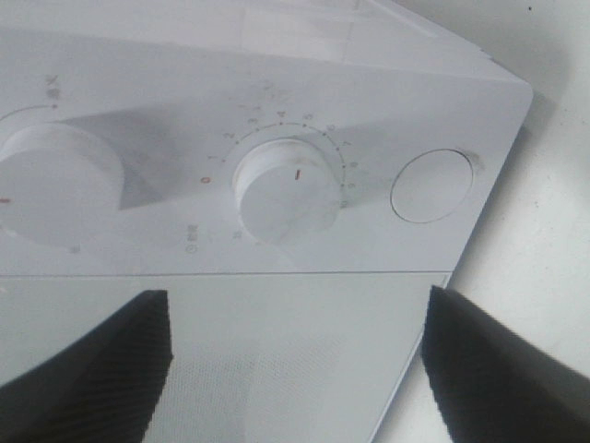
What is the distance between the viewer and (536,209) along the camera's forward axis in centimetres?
19.7

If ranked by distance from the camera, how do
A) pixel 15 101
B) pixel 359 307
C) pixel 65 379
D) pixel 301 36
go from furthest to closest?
pixel 359 307 → pixel 301 36 → pixel 15 101 → pixel 65 379

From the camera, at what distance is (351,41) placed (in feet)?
0.602

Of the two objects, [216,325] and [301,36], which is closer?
[301,36]

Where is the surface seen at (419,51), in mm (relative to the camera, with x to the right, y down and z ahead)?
(52, -62, 190)

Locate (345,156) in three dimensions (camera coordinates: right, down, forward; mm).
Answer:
(19, -18, 174)

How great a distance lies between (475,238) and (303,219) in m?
0.114

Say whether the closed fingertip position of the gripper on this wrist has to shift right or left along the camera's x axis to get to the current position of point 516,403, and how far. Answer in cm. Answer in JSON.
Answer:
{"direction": "right", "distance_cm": 3.6}

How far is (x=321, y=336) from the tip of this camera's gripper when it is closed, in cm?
12.0

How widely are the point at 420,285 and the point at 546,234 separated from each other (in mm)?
61

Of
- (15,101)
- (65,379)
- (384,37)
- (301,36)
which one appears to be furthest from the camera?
(384,37)

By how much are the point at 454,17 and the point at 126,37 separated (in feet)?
0.623

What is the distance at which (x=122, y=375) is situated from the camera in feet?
0.297

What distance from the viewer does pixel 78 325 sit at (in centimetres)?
19.7

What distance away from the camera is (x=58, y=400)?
70 millimetres

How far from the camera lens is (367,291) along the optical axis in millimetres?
221

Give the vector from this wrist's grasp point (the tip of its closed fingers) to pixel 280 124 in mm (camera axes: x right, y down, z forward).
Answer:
(-5, -59, 41)

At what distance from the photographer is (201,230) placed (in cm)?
18.0

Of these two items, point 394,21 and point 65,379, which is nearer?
point 65,379

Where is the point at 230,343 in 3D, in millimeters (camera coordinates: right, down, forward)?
(-31, 68, 223)

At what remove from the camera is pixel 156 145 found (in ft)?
0.512

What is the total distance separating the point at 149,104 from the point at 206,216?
48 mm

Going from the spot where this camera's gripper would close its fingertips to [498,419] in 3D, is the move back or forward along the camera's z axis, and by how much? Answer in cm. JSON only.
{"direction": "back", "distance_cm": 3.7}

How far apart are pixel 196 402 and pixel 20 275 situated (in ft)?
0.375

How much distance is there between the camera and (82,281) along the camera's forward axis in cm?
18.4

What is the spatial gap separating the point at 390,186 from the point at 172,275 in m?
0.097
